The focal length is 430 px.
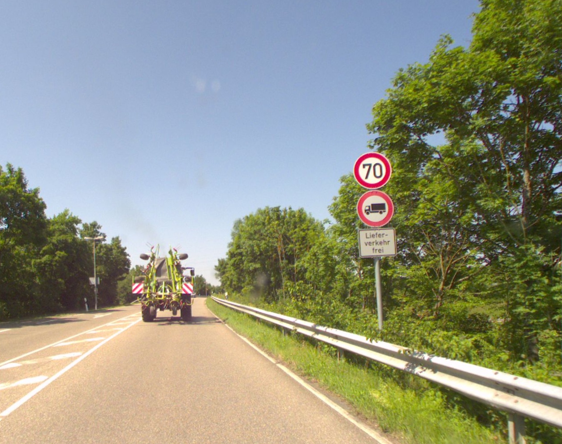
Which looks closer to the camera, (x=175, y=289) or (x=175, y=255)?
(x=175, y=255)

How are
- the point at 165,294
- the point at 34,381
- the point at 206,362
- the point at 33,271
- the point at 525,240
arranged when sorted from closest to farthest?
1. the point at 34,381
2. the point at 206,362
3. the point at 525,240
4. the point at 165,294
5. the point at 33,271

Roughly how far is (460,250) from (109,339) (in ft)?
45.6

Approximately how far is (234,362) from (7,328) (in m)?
12.7

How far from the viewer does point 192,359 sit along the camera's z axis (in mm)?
8589

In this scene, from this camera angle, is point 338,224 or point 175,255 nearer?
point 175,255

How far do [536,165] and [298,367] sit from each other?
11.0 meters

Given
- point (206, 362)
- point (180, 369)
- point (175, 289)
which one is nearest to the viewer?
point (180, 369)

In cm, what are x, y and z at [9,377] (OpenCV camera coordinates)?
(-464, 261, 636)

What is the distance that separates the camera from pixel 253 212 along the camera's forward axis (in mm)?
40577

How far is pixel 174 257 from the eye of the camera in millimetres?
17894

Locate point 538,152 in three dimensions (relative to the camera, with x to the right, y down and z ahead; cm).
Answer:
(676, -176, 1464)

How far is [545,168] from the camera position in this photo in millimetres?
15545

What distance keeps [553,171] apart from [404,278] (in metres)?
7.37

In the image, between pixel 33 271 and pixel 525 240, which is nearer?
pixel 525 240

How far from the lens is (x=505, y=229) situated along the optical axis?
467 inches

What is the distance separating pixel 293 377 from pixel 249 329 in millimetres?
6849

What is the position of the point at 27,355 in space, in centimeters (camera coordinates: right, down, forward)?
(-578, 297, 865)

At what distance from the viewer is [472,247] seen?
21206 mm

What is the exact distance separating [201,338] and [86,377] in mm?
5913

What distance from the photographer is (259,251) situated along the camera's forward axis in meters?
36.9

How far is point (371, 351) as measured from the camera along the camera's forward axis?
6.77 meters

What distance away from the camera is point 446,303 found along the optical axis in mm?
21383
